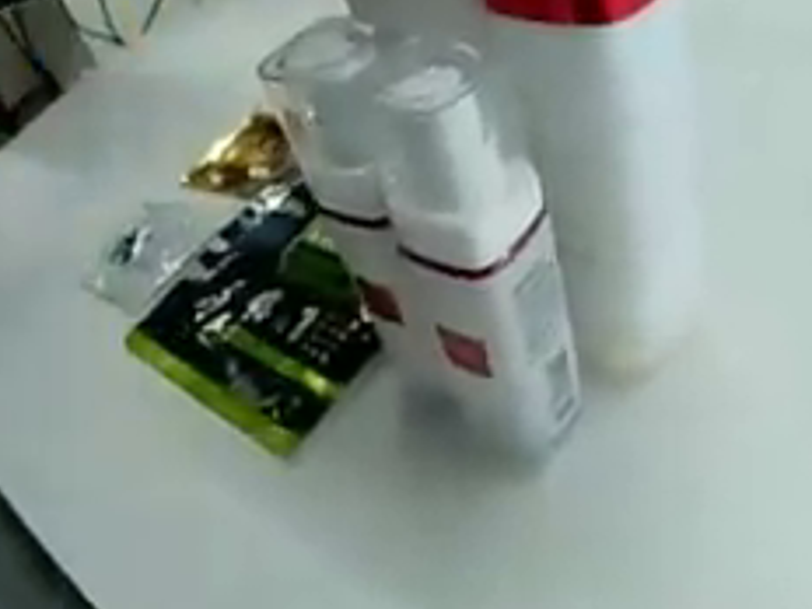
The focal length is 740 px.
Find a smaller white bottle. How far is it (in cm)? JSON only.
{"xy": [463, 190], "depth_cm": 14.2}
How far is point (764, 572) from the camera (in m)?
0.17
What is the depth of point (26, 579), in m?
0.26
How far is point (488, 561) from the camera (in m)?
0.20
